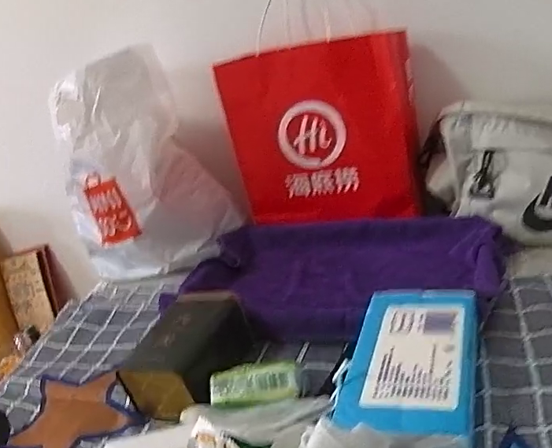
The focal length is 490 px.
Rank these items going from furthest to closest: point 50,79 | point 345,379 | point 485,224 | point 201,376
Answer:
point 50,79, point 485,224, point 201,376, point 345,379

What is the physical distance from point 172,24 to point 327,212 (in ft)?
1.326

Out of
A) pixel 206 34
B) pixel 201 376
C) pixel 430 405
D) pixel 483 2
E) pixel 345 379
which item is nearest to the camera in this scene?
pixel 430 405

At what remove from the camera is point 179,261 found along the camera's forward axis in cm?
67.2

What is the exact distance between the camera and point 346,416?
0.949 ft

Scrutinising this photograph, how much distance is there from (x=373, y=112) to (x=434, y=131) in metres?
0.101

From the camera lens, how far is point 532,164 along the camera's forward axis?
51.2cm

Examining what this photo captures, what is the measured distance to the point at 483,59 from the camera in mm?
612

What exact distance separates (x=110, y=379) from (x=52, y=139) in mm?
586

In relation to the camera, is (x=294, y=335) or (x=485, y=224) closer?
(x=294, y=335)

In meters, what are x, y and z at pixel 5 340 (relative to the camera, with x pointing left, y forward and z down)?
(0.658, 1.011, 0.226)

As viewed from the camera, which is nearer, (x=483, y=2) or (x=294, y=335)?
(x=294, y=335)

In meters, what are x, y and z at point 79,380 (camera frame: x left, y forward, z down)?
(0.230, 0.503, 0.162)

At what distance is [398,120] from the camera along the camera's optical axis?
56.7cm

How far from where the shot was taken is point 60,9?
2.545 ft

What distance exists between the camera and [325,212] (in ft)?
2.111

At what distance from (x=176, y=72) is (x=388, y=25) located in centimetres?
33.3

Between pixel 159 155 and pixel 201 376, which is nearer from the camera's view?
pixel 201 376

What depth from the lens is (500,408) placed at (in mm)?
321

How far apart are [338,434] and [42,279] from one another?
91.4 cm

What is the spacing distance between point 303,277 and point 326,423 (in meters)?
0.323

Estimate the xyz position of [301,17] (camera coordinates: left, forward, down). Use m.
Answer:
(-0.024, 0.670, -0.306)

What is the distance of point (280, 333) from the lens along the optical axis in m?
0.468
